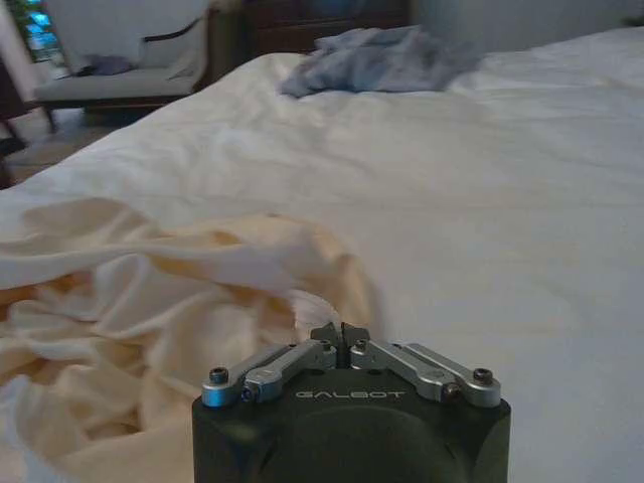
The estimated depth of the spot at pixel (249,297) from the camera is 27.9cm.
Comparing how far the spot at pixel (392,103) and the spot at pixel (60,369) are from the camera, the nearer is the spot at pixel (60,369).
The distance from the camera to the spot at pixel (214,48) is 278.4cm.
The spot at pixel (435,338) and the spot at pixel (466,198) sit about 22.6cm from each other.
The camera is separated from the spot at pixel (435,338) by 28.4cm.
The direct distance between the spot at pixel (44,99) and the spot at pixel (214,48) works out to 160.7cm.
